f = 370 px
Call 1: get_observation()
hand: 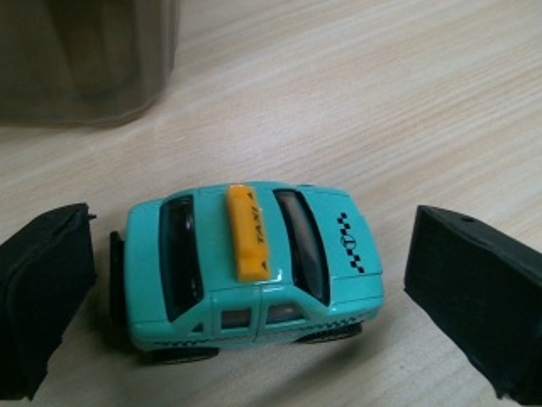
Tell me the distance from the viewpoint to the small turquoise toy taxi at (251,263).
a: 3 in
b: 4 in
a: 3 in
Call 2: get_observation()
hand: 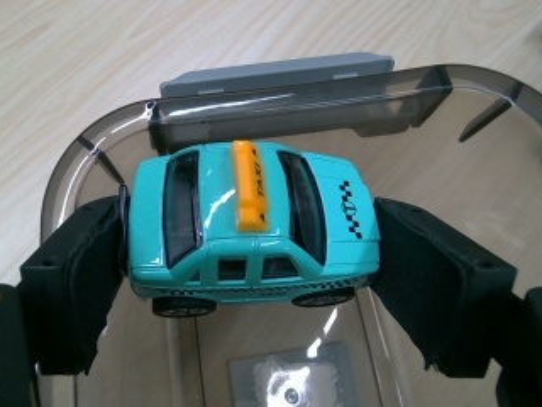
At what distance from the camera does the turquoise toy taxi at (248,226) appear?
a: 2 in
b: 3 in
b: 3 in
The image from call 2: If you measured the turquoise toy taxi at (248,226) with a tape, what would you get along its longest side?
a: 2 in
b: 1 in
a: 2 in
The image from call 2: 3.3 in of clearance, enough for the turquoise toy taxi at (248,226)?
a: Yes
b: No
a: Yes
